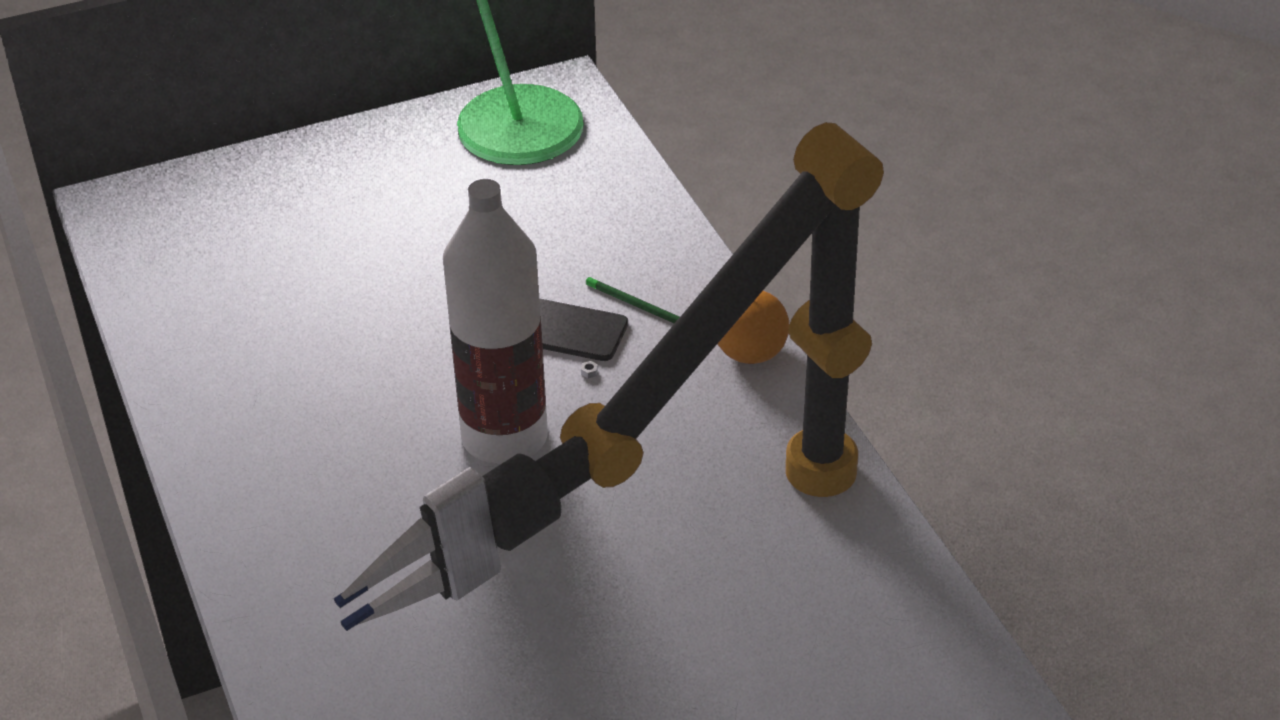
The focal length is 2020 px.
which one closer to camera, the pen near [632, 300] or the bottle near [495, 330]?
The bottle is closest.
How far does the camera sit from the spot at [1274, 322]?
The depth is 357 centimeters.
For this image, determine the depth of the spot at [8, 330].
Roughly 360 centimeters.
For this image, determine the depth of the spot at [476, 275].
The camera is 185 centimeters from the spot at [476, 275].
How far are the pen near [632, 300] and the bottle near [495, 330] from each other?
It comes to 32 centimeters.
